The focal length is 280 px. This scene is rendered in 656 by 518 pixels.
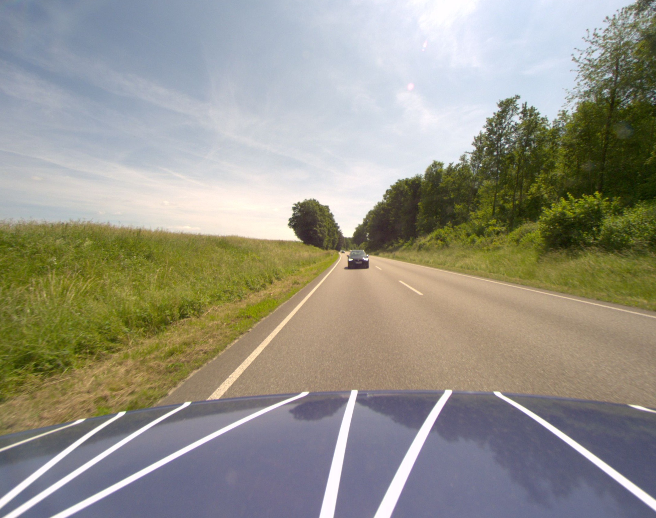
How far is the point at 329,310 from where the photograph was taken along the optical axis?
782 centimetres

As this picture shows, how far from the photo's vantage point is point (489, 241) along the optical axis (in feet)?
79.9

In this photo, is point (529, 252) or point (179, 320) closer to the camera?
point (179, 320)

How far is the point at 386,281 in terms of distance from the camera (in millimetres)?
13990

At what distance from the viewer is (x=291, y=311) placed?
313 inches

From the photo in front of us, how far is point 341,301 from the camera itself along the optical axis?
30.2 ft

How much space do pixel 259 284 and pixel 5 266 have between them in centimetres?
694

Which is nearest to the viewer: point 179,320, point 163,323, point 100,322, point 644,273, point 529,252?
point 100,322

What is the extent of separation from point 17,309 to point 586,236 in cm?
2021

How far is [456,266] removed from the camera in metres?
22.1

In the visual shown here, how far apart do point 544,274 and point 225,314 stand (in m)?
13.3

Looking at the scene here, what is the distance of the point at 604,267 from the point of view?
418 inches

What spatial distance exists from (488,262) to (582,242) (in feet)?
20.5

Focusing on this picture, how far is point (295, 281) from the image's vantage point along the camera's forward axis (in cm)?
1568

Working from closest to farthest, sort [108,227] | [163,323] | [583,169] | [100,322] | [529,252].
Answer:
[100,322], [163,323], [108,227], [529,252], [583,169]

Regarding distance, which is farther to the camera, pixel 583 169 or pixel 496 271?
pixel 583 169

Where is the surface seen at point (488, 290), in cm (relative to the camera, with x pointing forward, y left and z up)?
(996, -608, -120)

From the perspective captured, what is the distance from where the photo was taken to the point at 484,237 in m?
27.2

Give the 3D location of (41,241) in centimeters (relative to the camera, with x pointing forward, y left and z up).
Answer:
(961, 882, 58)

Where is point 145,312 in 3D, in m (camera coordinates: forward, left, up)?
(6.27, 3.75, -1.11)

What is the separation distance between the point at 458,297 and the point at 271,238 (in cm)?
3975

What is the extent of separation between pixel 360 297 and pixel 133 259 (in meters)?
9.37

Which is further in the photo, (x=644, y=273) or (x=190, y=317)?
(x=644, y=273)
